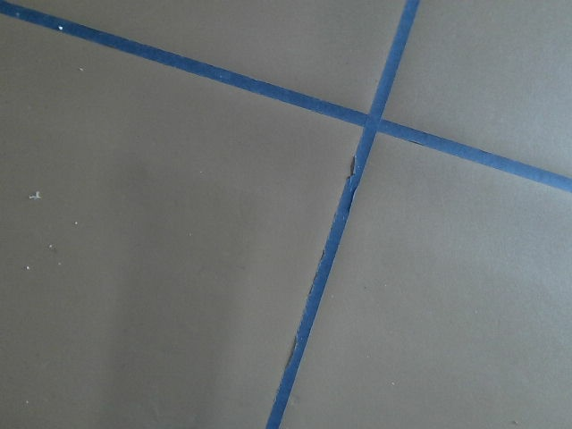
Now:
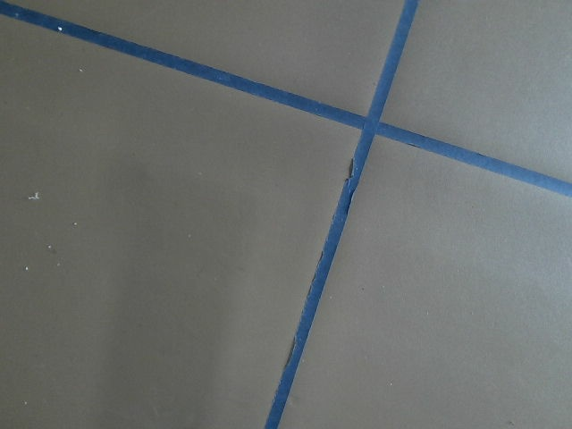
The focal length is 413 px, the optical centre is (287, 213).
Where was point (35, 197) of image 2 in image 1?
[36, 196]
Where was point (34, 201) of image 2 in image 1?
[35, 200]
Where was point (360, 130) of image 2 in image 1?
[362, 128]
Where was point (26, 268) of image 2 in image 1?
[27, 267]
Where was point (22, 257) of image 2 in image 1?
[24, 256]
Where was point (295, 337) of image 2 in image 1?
[296, 336]
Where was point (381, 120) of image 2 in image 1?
[383, 117]
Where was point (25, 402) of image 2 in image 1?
[28, 401]
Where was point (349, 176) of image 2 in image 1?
[350, 174]
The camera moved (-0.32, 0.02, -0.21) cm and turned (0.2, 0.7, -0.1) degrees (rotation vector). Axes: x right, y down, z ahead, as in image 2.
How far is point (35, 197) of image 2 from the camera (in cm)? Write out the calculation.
Match in image 1: (36, 196)
Lens distortion: small
Corrected for the turn = (36, 196) rotated by (-0.2, -0.7, 0.1) degrees = (29, 197)
Disparity in x = 29 - 35 = -6 px, too small to triangulate
Depth ≈ 32.0 cm
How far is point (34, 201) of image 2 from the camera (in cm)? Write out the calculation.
Match in image 1: (35, 200)
Lens distortion: small
Corrected for the turn = (35, 200) rotated by (-0.2, -0.7, 0.1) degrees = (28, 201)
Disparity in x = 28 - 34 = -6 px, too small to triangulate
Depth ≈ 32.0 cm
